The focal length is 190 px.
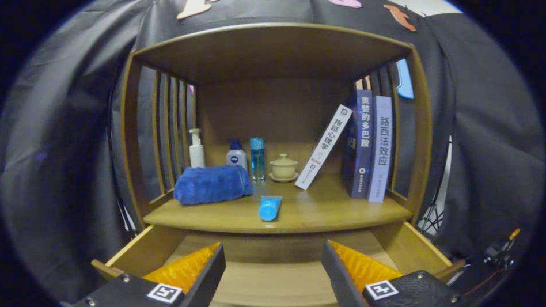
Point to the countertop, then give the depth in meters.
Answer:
(328, 204), 0.364 meters

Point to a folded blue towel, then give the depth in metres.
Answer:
(212, 184), 0.381 metres

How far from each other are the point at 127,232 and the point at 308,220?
778 mm

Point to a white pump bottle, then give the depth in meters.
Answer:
[196, 148], 0.531 meters

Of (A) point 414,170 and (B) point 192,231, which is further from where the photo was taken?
(B) point 192,231

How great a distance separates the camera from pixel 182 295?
0.057 meters

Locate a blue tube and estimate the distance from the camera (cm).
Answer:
(269, 208), 29.6 cm

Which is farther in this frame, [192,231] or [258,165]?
[258,165]

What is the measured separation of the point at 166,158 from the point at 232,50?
328 mm

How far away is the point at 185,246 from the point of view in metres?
0.359

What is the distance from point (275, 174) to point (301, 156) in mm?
144

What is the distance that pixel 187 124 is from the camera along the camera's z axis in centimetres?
52.3

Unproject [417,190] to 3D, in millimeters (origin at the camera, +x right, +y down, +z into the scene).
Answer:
(271, 70, 269)

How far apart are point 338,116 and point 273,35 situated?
0.256 m

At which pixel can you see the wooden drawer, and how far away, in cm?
[270, 282], 25.9 cm

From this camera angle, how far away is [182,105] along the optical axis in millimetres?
490

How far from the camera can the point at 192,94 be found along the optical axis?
0.568m

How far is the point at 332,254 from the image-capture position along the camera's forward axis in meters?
0.111

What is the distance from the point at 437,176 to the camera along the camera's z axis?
28.56 inches

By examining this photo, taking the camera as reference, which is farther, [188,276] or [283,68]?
[283,68]

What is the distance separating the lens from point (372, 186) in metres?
0.350

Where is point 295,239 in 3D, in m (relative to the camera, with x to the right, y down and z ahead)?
(0.054, 0.233, 0.403)

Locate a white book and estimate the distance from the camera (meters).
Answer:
(323,147), 0.440 meters
